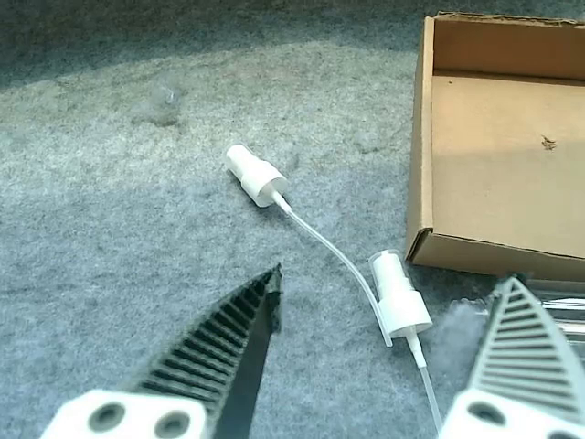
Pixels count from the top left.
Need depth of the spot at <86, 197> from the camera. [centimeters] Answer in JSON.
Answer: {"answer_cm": 26.2}
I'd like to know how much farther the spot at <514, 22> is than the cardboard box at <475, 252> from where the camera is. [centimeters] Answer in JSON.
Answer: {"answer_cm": 5.5}
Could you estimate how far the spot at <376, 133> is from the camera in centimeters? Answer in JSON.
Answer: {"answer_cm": 27.0}
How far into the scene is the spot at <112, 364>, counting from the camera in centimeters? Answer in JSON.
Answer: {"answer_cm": 21.4}
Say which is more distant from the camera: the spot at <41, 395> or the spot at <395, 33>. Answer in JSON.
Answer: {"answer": "spot at <395, 33>"}
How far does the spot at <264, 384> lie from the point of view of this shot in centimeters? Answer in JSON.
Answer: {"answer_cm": 20.4}
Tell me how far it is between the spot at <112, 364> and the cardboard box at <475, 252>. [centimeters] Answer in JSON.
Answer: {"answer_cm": 18.9}
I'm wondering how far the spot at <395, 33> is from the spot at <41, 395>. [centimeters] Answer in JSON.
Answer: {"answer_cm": 32.3}
